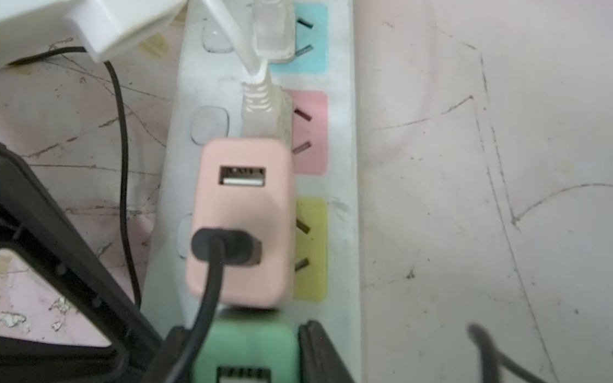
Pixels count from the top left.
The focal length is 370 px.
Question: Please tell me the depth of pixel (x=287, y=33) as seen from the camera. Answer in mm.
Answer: 145 mm

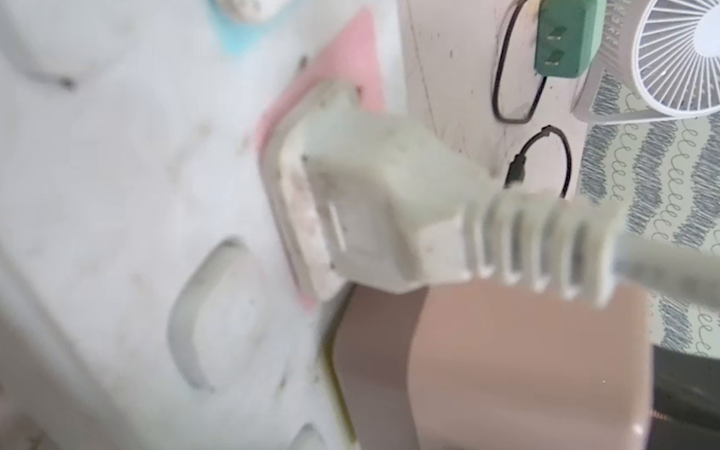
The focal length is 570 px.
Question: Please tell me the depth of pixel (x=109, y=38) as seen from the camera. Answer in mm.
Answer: 47 mm

